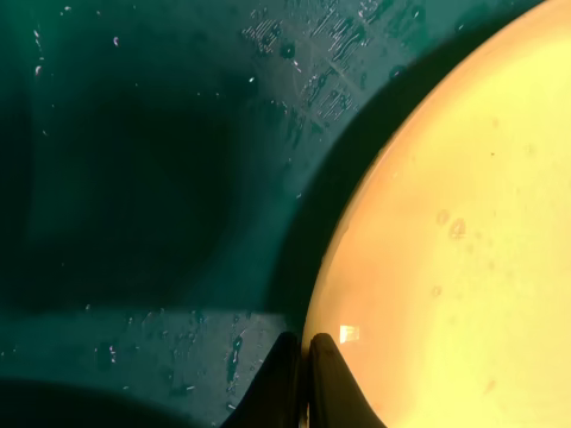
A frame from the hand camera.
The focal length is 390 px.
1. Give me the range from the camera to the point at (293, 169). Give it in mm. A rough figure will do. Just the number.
98
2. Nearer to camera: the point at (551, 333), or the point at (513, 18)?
point at (513, 18)
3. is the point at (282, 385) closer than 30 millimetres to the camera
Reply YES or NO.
NO.
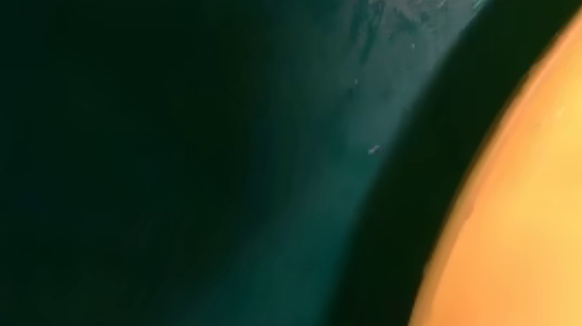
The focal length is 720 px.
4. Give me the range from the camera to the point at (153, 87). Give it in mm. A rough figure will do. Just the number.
95
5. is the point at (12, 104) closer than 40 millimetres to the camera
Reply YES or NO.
NO.
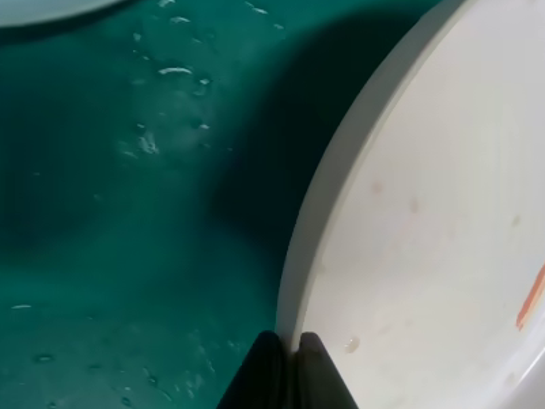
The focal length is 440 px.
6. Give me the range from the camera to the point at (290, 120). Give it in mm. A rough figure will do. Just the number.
145
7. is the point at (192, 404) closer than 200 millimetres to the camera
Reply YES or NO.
YES.
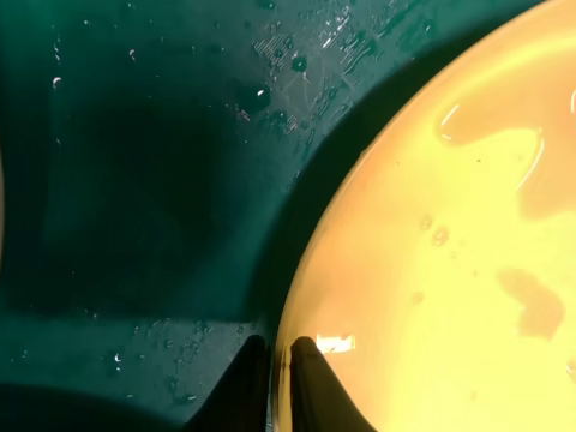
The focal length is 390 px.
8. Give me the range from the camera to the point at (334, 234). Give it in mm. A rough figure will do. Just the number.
102
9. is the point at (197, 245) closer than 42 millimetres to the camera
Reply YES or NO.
NO.
